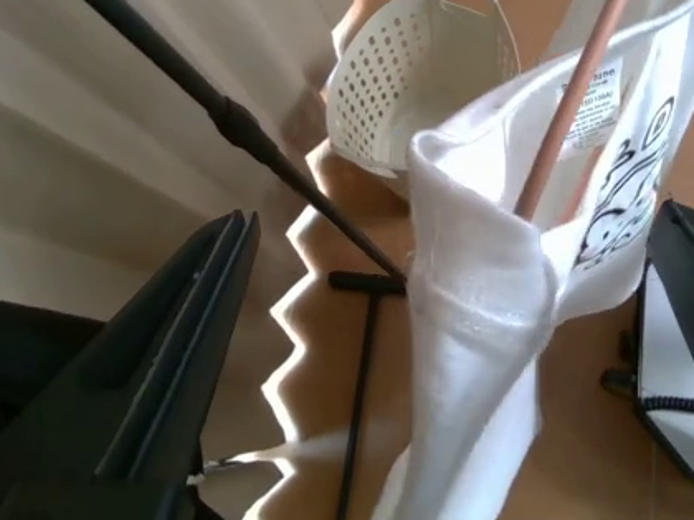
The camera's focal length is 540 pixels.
camera distance difference pixel (352, 93) vs pixel (658, 347) - 33.4 centimeters
spatial distance pixel (374, 334) to pixel (387, 423) - 19.8 centimeters
spatial distance pixel (352, 93) to pixel (185, 122) - 45.1 centimeters
camera-to-pixel (603, 330) distance - 110.2 centimeters
